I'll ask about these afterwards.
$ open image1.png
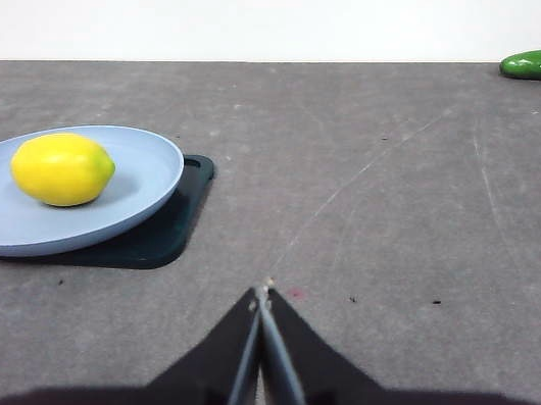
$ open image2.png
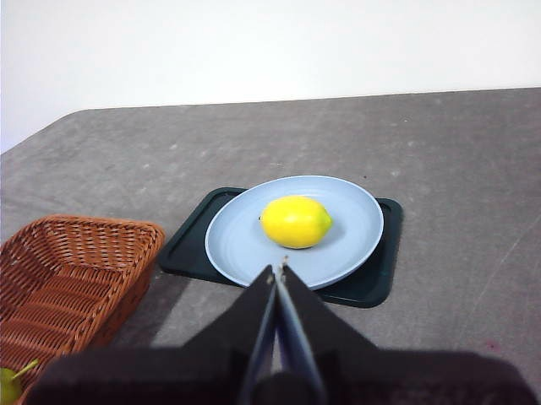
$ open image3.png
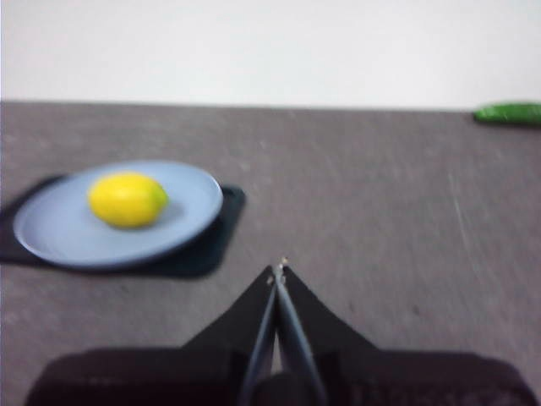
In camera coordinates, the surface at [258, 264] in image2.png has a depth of 41.1 centimeters.
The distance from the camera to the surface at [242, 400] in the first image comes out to 9.2 centimeters.
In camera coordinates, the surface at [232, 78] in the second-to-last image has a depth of 80.1 centimeters.
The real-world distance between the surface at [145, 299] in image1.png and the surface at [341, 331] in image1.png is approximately 12.7 centimeters.
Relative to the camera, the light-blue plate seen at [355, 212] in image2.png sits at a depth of 44.2 centimeters.
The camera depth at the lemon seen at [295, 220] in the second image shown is 38.5 centimeters.
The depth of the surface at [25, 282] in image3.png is 34.5 centimeters.
